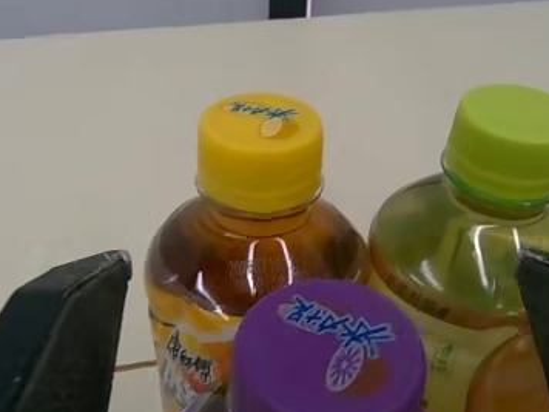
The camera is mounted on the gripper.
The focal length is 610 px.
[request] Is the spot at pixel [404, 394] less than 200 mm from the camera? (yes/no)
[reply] Yes.
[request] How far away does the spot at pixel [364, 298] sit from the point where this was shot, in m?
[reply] It's 0.089 m away.
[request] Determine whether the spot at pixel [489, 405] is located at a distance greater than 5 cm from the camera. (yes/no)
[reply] Yes.
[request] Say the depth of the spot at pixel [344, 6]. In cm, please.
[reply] Close to 78.5 cm.
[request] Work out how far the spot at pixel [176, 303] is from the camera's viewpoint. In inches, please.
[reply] Depth: 5.8 in.
